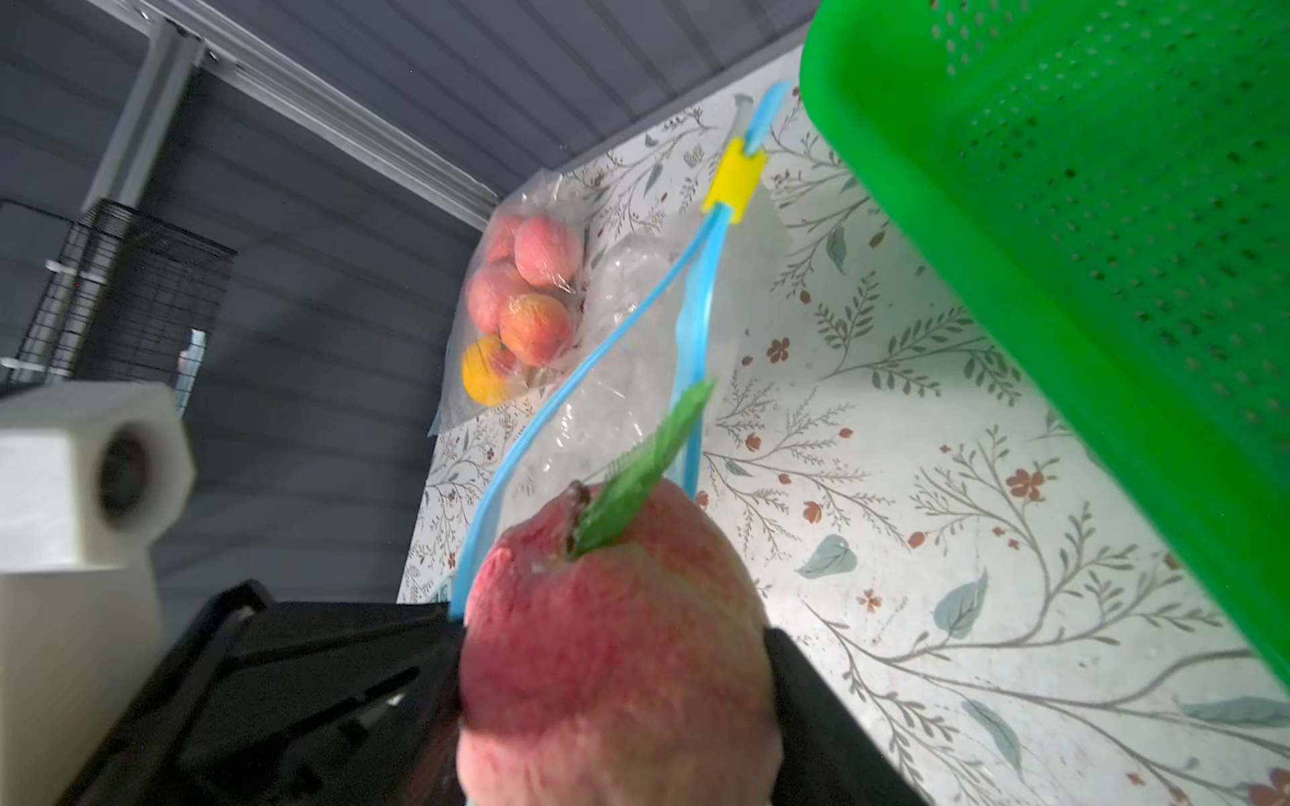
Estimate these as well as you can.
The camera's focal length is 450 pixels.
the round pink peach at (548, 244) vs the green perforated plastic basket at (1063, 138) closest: The green perforated plastic basket.
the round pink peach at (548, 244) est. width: 0.068m.
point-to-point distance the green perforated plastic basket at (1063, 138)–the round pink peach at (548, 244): 0.367m.
